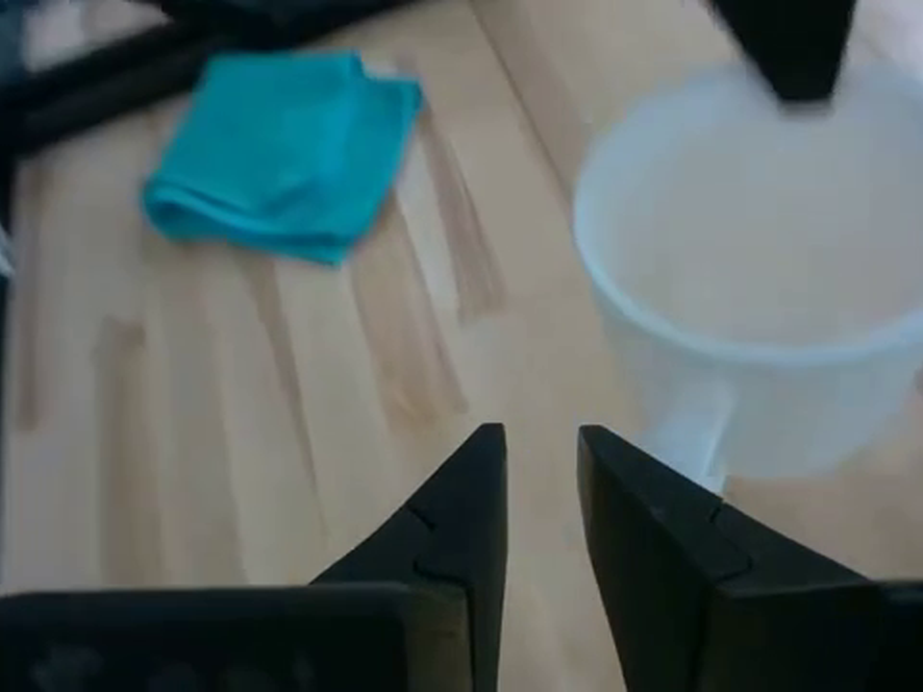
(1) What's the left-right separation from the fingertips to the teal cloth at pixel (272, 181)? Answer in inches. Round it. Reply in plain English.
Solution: The TCP must translate sideways to align with the teal cloth at pixel (272, 181), by 6 inches left.
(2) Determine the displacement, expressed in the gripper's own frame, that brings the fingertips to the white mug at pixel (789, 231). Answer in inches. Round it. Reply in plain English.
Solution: The TCP reaches the white mug at pixel (789, 231) after a tool-frame translation of 3 inches right, 1 inch up and 3 inches forward.
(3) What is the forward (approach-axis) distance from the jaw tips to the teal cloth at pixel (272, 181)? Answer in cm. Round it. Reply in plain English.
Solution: Counting only the direction the gripper points, the teal cloth at pixel (272, 181) is ahead of the jaw tips by 33 centimeters.
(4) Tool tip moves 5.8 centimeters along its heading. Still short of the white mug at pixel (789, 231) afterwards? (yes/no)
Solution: yes
